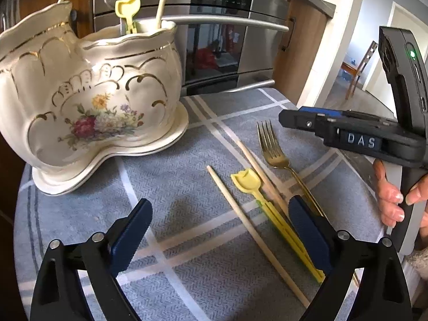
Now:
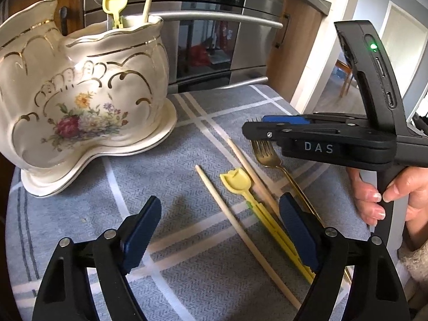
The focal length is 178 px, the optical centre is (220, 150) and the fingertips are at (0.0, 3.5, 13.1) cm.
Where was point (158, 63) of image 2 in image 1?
[172, 67]
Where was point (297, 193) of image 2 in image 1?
[305, 193]
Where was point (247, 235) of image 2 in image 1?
[256, 232]
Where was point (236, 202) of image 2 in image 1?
[246, 201]
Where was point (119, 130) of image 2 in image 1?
[134, 130]
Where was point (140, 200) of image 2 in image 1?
[153, 199]
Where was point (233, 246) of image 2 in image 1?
[243, 243]
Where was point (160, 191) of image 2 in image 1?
[173, 191]
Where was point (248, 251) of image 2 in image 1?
[257, 248]
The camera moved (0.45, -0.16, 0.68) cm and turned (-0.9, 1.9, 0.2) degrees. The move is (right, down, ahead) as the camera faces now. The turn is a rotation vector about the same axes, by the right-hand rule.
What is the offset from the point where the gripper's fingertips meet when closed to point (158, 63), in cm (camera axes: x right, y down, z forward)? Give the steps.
Same point in image 1: (172, 67)
Lens distortion: too large to triangulate
Depth by eye: about 11.2 cm
Right of the camera: about -4.5 cm
Down from the camera: about -6.3 cm
Offset = (right, down, depth) - fingertips = (-4.5, -6.3, 11.2) - (0.0, 3.5, 13.1) = (-4.5, -9.8, -1.9) cm
Between the fingers? no
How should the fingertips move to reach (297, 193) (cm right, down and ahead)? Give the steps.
Same point in image 1: (305, 193)
Lens distortion: too large to triangulate
Depth by eye: about 16.2 cm
Right of the camera: about 7.6 cm
Down from the camera: about 4.2 cm
Offset = (right, down, depth) - fingertips = (7.6, 4.2, 16.2) - (0.0, 3.5, 13.1) = (7.6, 0.7, 3.1) cm
Between the fingers? no
